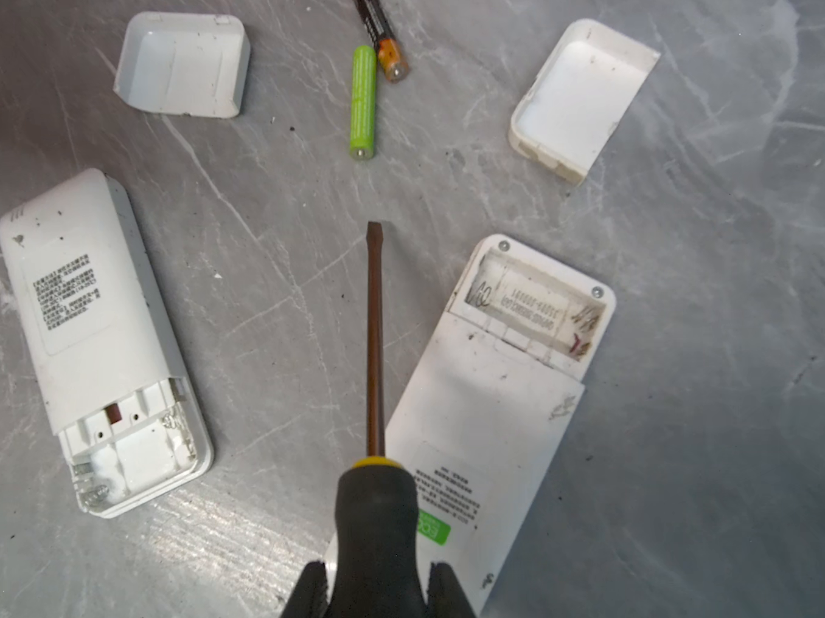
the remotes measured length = 5.0 inches
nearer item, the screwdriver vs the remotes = The screwdriver
